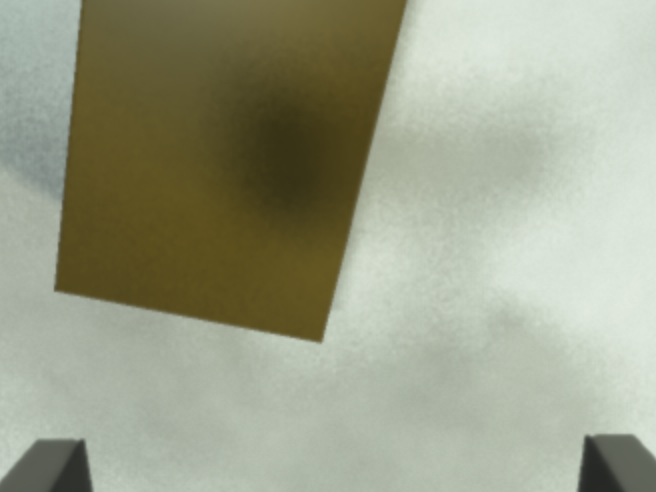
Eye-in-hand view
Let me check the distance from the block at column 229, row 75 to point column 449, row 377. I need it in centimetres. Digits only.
11.0
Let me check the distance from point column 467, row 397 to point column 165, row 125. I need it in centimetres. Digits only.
11.8
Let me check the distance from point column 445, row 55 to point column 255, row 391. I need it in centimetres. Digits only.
10.3
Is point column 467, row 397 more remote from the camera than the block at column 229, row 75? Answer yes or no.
yes
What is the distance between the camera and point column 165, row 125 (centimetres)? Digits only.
14.0
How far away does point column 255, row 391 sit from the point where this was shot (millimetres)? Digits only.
205
